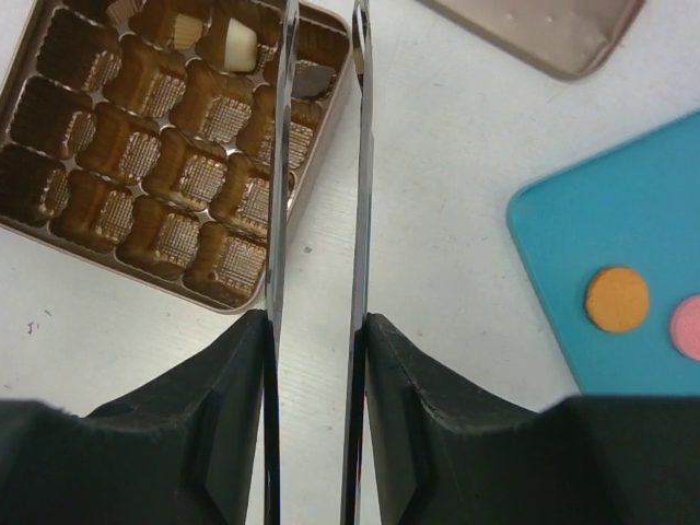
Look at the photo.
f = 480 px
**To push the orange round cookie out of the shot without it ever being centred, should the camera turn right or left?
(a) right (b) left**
(b) left

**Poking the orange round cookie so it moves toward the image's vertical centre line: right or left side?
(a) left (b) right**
(b) right

